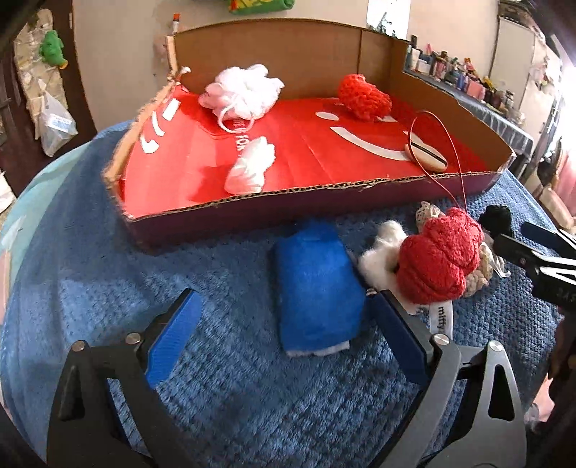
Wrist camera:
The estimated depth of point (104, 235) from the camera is 0.135 meters.
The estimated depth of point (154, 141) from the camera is 0.157 meters.
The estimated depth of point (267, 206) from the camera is 0.117 meters.
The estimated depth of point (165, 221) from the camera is 0.107 meters.
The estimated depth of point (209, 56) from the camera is 0.225 meters.
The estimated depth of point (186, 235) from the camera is 0.125 meters.
